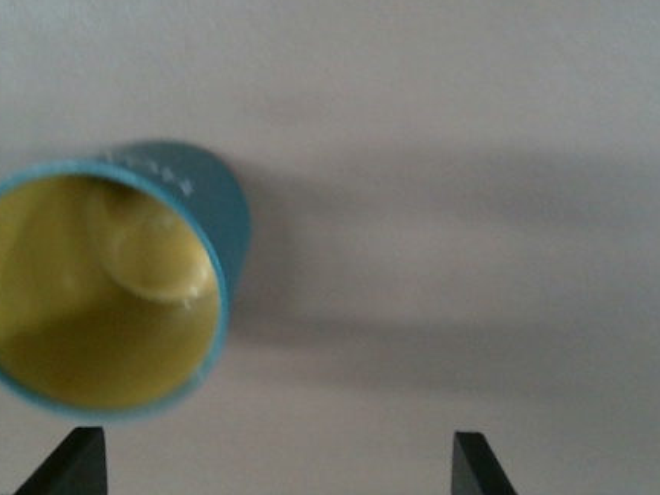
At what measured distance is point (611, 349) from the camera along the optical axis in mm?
287

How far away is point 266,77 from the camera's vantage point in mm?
250

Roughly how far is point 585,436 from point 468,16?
0.695ft

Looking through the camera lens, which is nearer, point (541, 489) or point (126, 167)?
point (126, 167)

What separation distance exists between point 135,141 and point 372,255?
0.384 ft

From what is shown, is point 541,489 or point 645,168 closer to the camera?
point 645,168

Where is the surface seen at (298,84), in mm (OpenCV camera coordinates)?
(-13, -70, 251)

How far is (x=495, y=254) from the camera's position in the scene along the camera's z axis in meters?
0.273

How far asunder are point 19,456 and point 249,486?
11.8 centimetres

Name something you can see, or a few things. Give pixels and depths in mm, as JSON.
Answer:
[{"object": "cup", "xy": [90, 294], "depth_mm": 252}]

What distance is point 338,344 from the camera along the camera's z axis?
0.933ft

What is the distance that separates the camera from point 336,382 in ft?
0.951

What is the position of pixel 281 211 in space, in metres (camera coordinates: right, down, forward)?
(-0.022, -0.016, 0.266)

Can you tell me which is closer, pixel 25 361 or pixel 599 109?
pixel 25 361

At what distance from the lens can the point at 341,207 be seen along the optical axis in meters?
0.266

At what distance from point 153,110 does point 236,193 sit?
52 mm

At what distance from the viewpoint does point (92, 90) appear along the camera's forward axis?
0.821ft

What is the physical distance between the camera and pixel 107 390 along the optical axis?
0.670 ft
